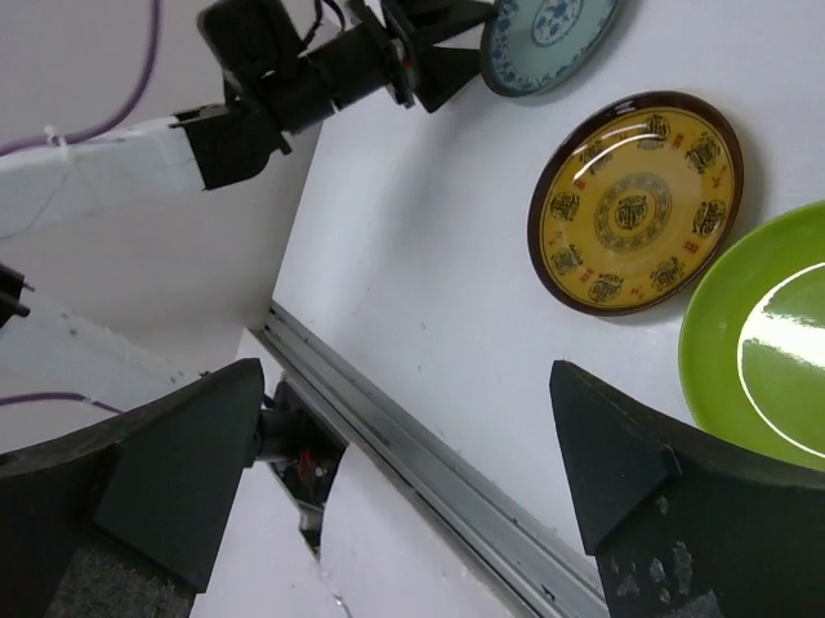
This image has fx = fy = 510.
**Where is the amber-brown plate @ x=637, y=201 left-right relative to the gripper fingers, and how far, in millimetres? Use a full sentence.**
Taken left-right from the claw, the amber-brown plate @ x=637, y=201 is located 146 mm to the right.

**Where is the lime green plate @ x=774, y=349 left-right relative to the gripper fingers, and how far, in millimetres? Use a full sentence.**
Taken left-right from the claw, the lime green plate @ x=774, y=349 is located 187 mm to the right.

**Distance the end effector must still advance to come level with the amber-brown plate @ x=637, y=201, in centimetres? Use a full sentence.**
For the fingertips to be even with the amber-brown plate @ x=637, y=201, the arm must advance 18.8 cm.

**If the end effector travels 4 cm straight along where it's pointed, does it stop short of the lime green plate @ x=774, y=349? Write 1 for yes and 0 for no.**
1

